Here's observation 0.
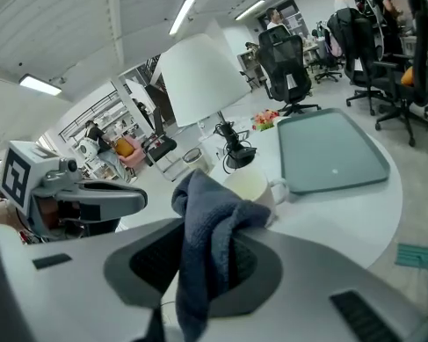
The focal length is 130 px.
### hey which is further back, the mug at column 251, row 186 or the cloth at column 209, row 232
Comparing the cloth at column 209, row 232 and the mug at column 251, row 186, the more distant object is the mug.

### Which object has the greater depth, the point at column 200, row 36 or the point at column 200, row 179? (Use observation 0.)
Of the point at column 200, row 36 and the point at column 200, row 179, the more distant from the viewpoint is the point at column 200, row 36.

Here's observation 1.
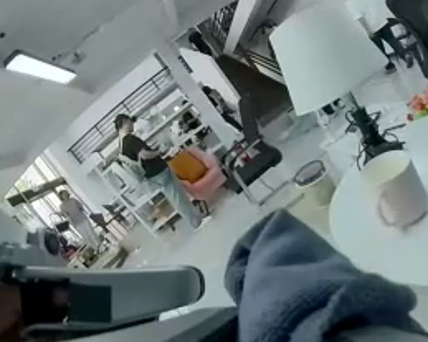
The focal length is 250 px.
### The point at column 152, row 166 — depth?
From the look of it, the point at column 152, row 166 is 2901 mm from the camera.

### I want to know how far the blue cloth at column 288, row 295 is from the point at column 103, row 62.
A straight line from the blue cloth at column 288, row 295 to the point at column 103, row 62 would be 4297 mm long.

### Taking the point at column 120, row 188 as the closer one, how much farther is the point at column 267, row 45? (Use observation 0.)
Along the viewing axis, the point at column 267, row 45 lies beyond the point at column 120, row 188 by 802 mm.

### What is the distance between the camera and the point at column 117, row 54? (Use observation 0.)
The point at column 117, row 54 lies at roughly 1934 mm from the camera.

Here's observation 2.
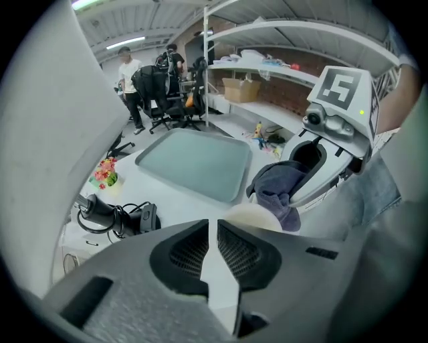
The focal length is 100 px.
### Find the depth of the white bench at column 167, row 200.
The scene depth at the white bench at column 167, row 200 is 220 mm.

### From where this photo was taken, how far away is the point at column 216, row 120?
The scene depth at the point at column 216, row 120 is 1697 mm.

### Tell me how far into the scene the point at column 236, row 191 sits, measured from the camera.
The distance from the camera to the point at column 236, row 191 is 227 mm.

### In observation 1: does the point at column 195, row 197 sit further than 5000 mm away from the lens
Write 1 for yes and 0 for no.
0

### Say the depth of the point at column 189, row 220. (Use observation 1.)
The point at column 189, row 220 lies at roughly 3050 mm from the camera.

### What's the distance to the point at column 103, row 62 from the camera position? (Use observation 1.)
The point at column 103, row 62 lies at roughly 3617 mm from the camera.

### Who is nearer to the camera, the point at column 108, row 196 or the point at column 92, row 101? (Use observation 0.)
Between the point at column 108, row 196 and the point at column 92, row 101, the one closer to the camera is the point at column 108, row 196.

